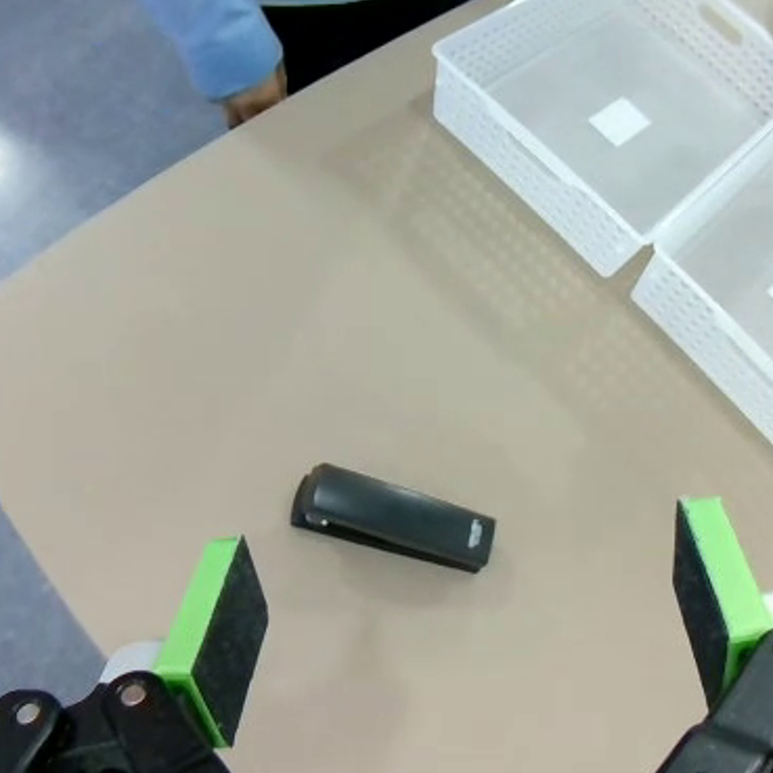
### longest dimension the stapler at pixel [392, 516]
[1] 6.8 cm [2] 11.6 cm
2

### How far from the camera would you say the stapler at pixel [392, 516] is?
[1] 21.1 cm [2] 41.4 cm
2

